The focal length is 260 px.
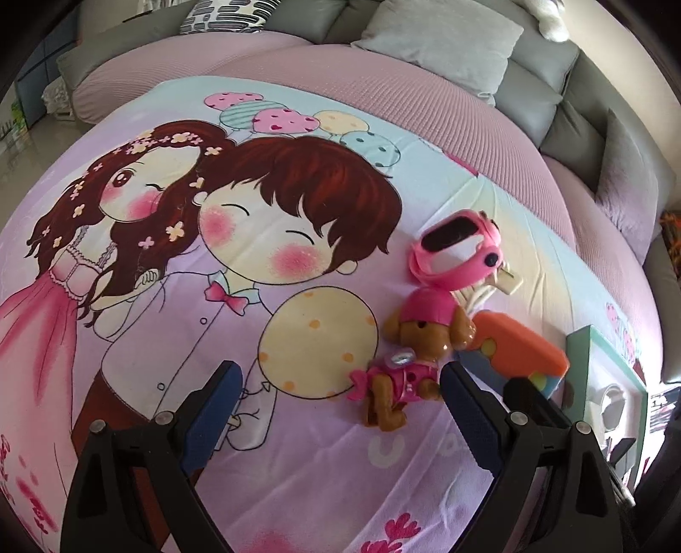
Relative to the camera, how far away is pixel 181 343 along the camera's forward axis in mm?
117

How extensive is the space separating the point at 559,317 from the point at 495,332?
0.149 m

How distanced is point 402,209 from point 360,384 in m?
0.132

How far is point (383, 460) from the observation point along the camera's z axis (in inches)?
4.55

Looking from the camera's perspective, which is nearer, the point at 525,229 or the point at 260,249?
the point at 260,249

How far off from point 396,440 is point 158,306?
0.150 meters

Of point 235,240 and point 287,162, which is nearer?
point 235,240

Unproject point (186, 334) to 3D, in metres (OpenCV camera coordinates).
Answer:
(-0.080, 0.022, 0.120)

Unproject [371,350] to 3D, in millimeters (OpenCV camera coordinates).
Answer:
(18, 31, 141)

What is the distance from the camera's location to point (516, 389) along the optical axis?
10.7cm

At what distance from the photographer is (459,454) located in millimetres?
123

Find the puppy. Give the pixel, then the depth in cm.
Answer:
(408, 362), 11.5 cm

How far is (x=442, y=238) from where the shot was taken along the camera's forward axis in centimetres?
15.6

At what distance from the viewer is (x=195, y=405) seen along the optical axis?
0.075 m

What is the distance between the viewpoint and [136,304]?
11.7cm

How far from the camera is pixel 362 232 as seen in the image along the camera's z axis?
16.9cm

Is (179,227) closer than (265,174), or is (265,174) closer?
(179,227)

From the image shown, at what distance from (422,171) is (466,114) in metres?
0.300
